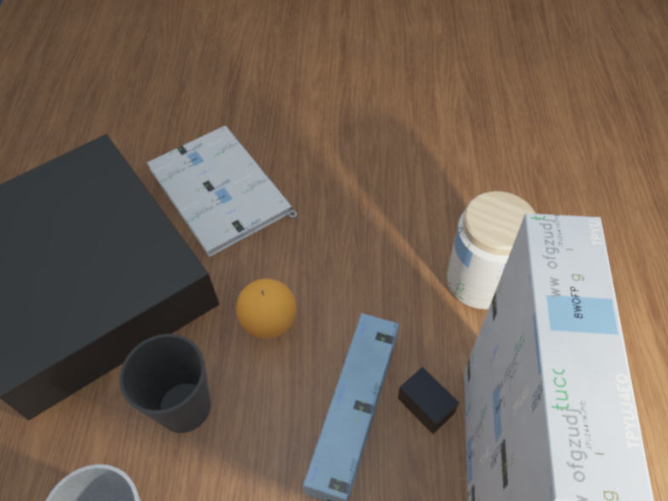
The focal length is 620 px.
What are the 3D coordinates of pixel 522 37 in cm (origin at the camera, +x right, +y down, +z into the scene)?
(29.2, -33.2, 96.5)

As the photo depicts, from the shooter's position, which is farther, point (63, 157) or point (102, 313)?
point (63, 157)

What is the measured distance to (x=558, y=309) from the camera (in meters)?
0.386

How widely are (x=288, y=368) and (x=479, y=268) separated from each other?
22.8 cm

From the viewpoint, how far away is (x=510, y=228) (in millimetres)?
613

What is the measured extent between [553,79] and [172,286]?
0.628 m

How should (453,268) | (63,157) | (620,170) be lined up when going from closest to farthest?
1. (453,268)
2. (63,157)
3. (620,170)

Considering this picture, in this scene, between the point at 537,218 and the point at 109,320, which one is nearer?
the point at 537,218

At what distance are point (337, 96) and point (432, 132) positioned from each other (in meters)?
0.151

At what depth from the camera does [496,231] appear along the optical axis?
2.007ft

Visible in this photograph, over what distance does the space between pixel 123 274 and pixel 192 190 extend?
175mm

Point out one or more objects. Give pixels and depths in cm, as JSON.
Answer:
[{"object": "box", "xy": [83, 275], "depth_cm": 65.7}, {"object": "block", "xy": [428, 400], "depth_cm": 61.0}, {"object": "cup", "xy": [168, 382], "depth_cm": 64.3}, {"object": "jar", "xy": [484, 245], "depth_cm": 60.7}]

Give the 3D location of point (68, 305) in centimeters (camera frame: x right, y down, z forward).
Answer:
(-27.2, 5.7, 63.7)

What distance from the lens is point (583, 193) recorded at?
2.594 ft

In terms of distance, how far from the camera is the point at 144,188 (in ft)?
2.368

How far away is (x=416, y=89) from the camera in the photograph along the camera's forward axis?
0.905 m

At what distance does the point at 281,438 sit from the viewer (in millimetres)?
625

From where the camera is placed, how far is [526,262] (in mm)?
416
